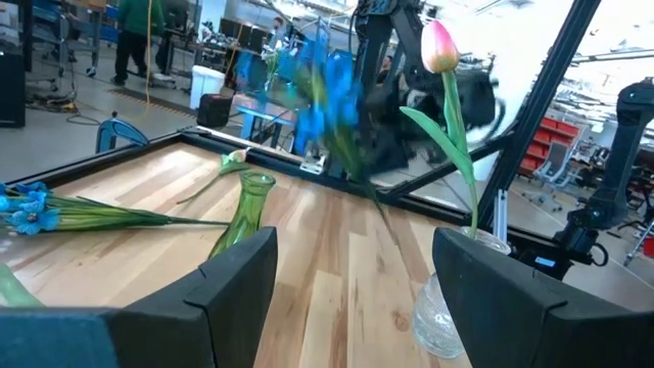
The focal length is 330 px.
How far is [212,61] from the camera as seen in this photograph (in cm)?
480.8

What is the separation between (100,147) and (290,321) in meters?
0.550

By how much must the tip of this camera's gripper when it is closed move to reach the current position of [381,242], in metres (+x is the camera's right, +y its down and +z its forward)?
(0.082, 0.078, 0.475)

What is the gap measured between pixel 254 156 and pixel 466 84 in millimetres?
496

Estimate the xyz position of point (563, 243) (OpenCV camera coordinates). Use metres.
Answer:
(0.593, 0.142, 0.831)

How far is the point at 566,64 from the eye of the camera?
2.181 ft

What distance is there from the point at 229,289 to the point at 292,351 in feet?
0.912

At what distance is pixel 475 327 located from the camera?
83 millimetres

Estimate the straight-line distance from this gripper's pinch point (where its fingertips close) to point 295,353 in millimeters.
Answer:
245

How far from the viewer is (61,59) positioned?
4257 millimetres

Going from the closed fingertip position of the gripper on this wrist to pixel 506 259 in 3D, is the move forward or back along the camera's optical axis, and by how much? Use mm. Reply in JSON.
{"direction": "back", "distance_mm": 27}

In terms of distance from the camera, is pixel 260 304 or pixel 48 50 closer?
pixel 260 304

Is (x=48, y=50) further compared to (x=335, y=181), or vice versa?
(x=48, y=50)

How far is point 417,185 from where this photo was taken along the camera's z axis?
79.0 cm

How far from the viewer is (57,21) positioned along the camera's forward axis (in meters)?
4.085

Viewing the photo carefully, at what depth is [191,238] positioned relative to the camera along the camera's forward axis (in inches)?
17.12

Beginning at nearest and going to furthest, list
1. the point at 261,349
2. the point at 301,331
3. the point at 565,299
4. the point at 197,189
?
the point at 565,299 → the point at 261,349 → the point at 301,331 → the point at 197,189

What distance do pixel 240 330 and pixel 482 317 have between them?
0.190ft

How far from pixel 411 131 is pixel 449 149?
0.382 ft

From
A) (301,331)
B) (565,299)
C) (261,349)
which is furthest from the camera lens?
(301,331)

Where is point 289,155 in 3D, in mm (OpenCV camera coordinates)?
(-103, -83, 864)

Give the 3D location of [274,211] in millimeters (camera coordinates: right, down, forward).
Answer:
(-96, 41, 583)

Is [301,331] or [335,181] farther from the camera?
[335,181]

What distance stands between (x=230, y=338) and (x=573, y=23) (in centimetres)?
83.7

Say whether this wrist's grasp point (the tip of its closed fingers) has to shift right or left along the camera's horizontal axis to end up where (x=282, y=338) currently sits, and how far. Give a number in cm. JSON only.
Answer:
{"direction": "left", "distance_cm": 5.6}

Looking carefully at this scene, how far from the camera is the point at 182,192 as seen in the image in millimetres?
548

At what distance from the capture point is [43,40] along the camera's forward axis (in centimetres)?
409.4
